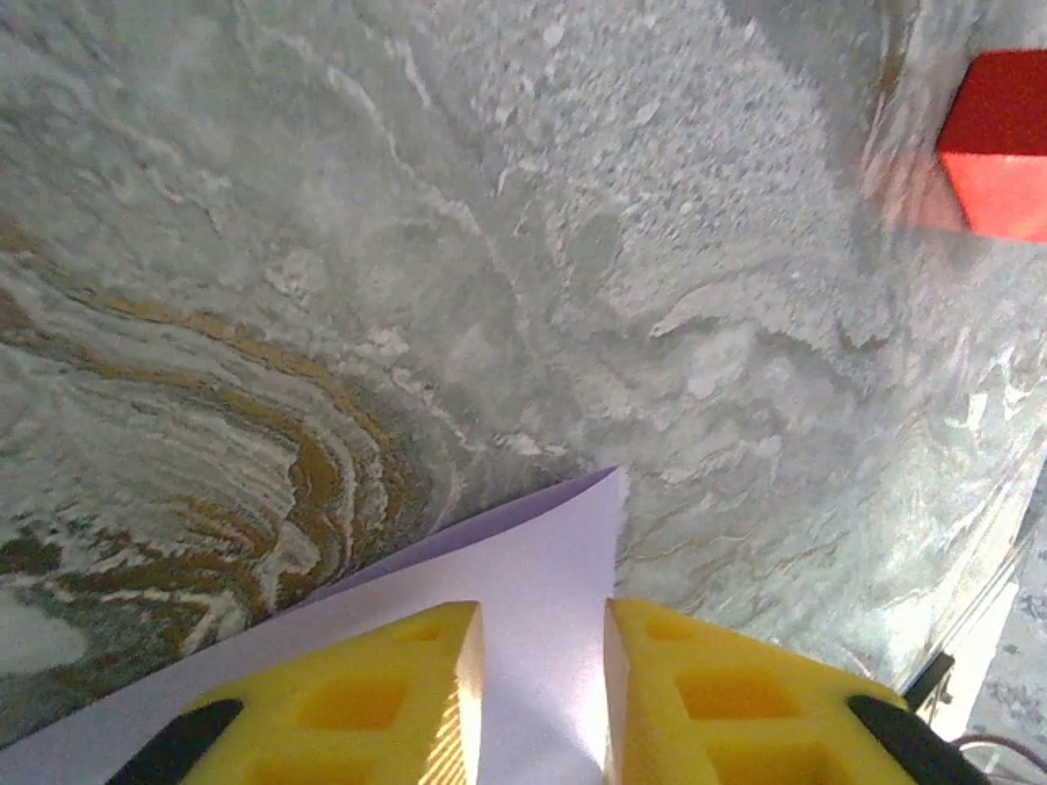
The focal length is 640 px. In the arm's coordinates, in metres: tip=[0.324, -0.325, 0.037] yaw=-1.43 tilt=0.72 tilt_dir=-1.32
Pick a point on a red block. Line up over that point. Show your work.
Red block: pixel (993, 134)
Spot straight below the gripper: (456, 565)
Error right in the image ≈ 0.166 m
Error up in the image ≈ 0.068 m
Image right, in the arm's axes = (cos(yaw), sin(yaw)) = (cos(-1.43), sin(-1.43)) = (0.140, -0.990)
Image up, in the arm's axes = (-sin(yaw), cos(yaw)) = (0.990, 0.140)
Move = error right × image right + error up × image up = 0.166 × (0.140, -0.990) + 0.068 × (0.990, 0.140) = (0.091, -0.155) m
Target = tip + move = (0.324, -0.325) + (0.091, -0.155) = (0.415, -0.480) m
Length of the move = √(0.091² + (-0.155)²) = 0.180 m
Lined up before moving (within 0.02 m)? 0.180 ≥ 0.02, so no
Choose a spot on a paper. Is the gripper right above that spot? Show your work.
Paper: pixel (540, 576)
Spot straight below the gripper: (456, 565)
Error right in the image ≈ 0.019 m
Error up in the image ≈ -0.012 m
Image right, in the arm's axes = (cos(yaw), sin(yaw)) = (cos(-1.43), sin(-1.43)) = (0.140, -0.990)
Image up, in the arm's axes = (-sin(yaw), cos(yaw)) = (0.990, 0.140)
Move = error right × image right + error up × image up = 0.019 × (0.140, -0.990) + (-0.012) × (0.990, 0.140) = (-0.009, -0.020) m
Target = tip + move = (0.324, -0.325) + (-0.009, -0.020) = (0.315, -0.345) m
Length of the move = √((-0.009)² + (-0.020)²) = 0.022 m
Lined up (within 0.02 m)? 0.022 ≥ 0.02, so no
